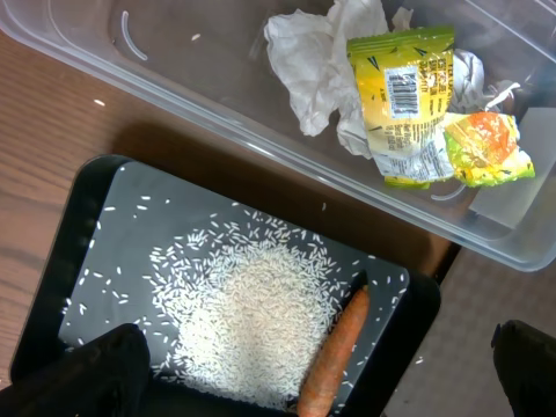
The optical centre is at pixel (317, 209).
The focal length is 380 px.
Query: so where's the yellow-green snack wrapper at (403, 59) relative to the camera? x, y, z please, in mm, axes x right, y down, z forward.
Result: (46, -81, 203)
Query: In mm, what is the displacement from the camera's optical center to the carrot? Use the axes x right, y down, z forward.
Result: (3, 148, 313)
